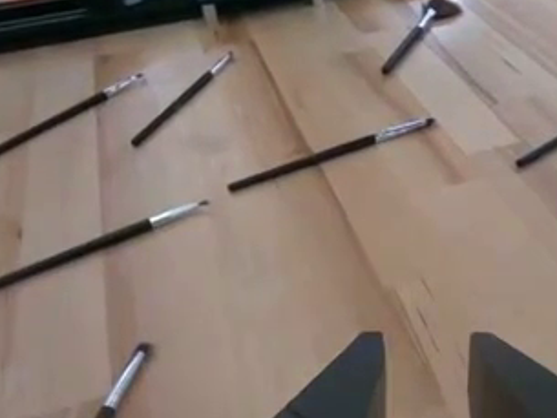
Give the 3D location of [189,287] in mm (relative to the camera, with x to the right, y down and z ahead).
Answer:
(-46, 42, 326)

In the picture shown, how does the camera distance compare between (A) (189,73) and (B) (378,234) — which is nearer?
(B) (378,234)

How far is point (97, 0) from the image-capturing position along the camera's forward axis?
58.5 cm

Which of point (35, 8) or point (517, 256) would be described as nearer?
point (517, 256)

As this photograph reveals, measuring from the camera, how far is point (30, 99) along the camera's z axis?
51.1cm

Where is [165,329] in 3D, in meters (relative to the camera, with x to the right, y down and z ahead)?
(-0.055, 0.061, 0.306)

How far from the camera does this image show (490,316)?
0.279 metres

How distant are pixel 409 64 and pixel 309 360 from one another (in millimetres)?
297

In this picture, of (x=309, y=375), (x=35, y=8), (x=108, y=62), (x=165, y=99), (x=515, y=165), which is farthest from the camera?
(x=35, y=8)

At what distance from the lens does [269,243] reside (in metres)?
0.344

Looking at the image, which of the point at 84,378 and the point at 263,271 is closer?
the point at 84,378

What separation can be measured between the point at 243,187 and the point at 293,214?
0.044 m

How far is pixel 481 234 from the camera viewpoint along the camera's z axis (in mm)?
325

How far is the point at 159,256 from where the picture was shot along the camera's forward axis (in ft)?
1.144

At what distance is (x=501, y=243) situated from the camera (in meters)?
0.317

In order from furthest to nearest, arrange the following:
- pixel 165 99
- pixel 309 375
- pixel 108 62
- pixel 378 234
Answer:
pixel 108 62, pixel 165 99, pixel 378 234, pixel 309 375

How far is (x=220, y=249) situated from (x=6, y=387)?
0.404 ft

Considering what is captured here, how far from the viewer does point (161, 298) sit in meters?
0.323

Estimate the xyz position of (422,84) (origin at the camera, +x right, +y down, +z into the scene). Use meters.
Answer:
(0.113, -0.097, 0.460)

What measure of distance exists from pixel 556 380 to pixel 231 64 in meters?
0.471

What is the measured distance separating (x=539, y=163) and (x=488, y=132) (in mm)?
46

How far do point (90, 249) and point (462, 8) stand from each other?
40.6 centimetres

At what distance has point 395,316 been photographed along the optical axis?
28.9cm
